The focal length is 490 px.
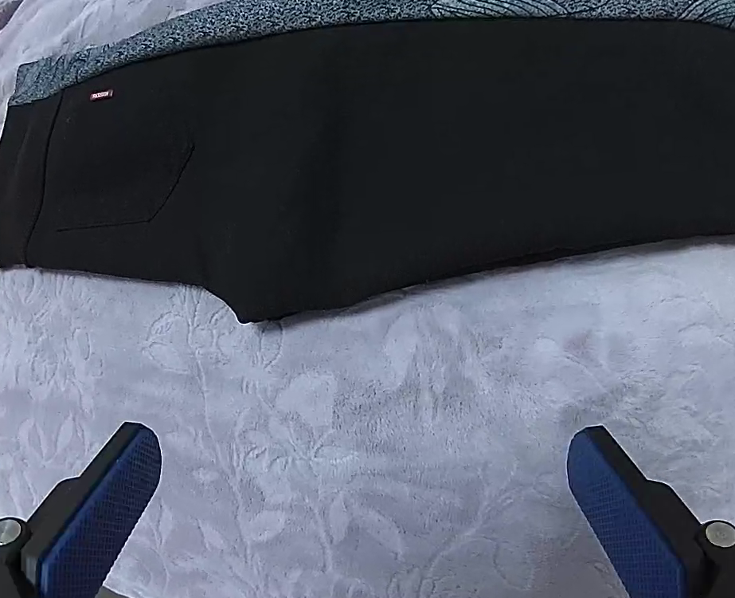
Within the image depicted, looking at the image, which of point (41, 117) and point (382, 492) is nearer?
point (382, 492)

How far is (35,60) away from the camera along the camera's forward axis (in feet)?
1.144

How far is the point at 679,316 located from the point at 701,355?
2.3cm

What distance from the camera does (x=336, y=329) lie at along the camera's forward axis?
26.1 cm

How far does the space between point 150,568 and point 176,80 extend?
33.6 cm

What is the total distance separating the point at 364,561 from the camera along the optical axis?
23.8cm

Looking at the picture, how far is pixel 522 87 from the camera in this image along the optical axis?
0.239 m

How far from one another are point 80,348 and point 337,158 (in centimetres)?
22.4

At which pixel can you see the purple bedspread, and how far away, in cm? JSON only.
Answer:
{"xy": [437, 420], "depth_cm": 23.8}

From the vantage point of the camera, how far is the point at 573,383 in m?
0.218

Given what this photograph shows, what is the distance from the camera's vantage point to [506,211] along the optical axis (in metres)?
0.235

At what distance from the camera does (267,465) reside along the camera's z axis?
0.260 meters

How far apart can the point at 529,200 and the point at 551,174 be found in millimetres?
18

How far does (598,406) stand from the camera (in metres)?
0.212

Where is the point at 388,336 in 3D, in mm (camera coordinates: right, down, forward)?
(11, 19, 253)

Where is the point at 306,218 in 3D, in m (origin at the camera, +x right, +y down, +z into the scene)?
(-0.033, -0.043, 0.263)
